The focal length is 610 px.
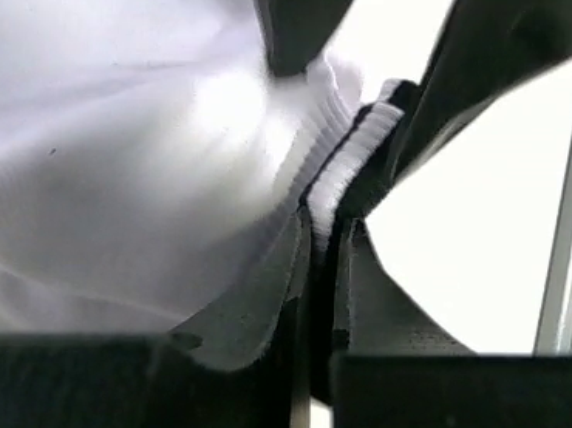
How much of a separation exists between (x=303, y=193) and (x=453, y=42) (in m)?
0.080

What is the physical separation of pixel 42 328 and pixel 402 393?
11.1 cm

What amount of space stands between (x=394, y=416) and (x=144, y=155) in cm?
11.8

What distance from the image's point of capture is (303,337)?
3.31 inches

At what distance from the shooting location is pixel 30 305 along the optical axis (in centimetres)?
12.7

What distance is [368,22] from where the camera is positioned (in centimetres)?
19.1

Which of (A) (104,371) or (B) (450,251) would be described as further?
(B) (450,251)

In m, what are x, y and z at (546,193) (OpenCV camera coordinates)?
(0.117, -0.009, 0.260)

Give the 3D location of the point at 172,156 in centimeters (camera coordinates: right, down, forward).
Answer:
(-2.6, -1.4, 14.5)

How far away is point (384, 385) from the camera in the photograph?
32 mm

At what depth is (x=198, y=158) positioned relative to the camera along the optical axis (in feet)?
0.492

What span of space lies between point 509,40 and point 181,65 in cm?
9.4

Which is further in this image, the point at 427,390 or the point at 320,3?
the point at 320,3

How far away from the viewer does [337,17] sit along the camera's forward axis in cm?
14.2

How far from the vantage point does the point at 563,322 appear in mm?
259

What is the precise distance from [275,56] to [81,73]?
1.66 inches

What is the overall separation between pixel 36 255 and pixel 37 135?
0.024 metres

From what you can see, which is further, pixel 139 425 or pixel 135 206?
pixel 135 206

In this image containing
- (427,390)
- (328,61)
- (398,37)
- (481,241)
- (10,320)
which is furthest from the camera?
(481,241)

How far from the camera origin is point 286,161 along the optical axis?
167 millimetres

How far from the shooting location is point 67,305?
0.430 feet

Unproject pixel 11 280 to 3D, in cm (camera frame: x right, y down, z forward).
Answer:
(-5.3, 1.2, 12.5)

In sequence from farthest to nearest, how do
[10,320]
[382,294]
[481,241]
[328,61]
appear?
[481,241]
[328,61]
[10,320]
[382,294]
